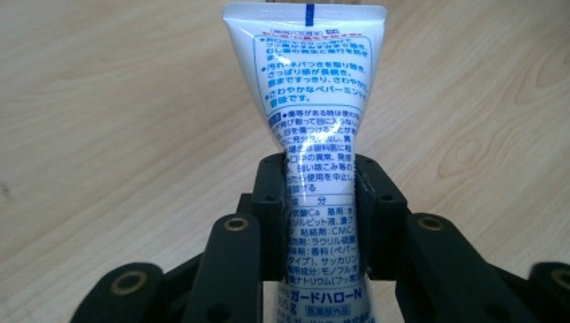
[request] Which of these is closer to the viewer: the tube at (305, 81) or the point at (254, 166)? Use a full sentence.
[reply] Of the tube at (305, 81) and the point at (254, 166), the shallower in depth is the tube at (305, 81).
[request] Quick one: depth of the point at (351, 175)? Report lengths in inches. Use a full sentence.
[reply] The point at (351, 175) appears at a camera distance of 3.5 inches.
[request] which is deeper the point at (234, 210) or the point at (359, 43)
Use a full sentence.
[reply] Between the point at (234, 210) and the point at (359, 43), the object deeper in the scene is the point at (234, 210).
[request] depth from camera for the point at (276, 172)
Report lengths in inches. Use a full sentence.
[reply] The point at (276, 172) lies at roughly 3.6 inches from the camera.
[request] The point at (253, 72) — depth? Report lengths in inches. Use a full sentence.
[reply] The point at (253, 72) has a depth from the camera of 4.0 inches.
